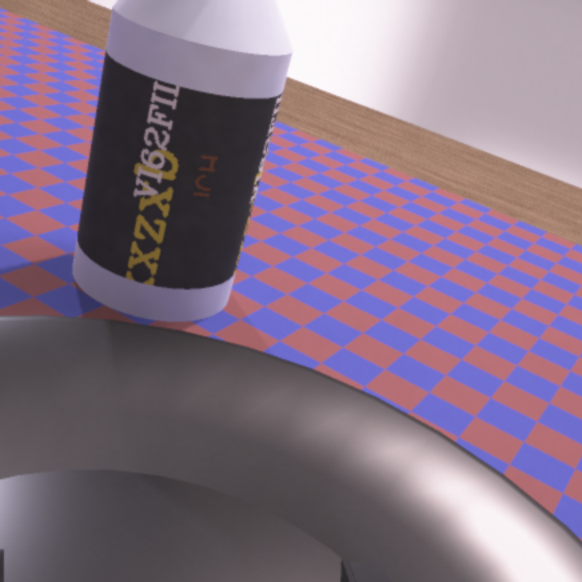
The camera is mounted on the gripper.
(1) Quick one: in the hand's frame, is the bottle located at (178, 152) up or down from the tool line, and how far in inches?
Solution: up: 3.7 inches
(2) am i left of point (439, 471)
Solution: yes
(3) How much further along its pointing direction must the tool tip go to reach the level of the bottle located at (178, 152) in inches?
Solution: 5.5 inches
(4) How far do you have to raise or lower the gripper, in its own frame, to point straight at point (219, 104) in inches?
Solution: up: 4.4 inches
(5) What's the spacing between the jaw tips and point (187, 501) in inches?
Solution: 2.8 inches
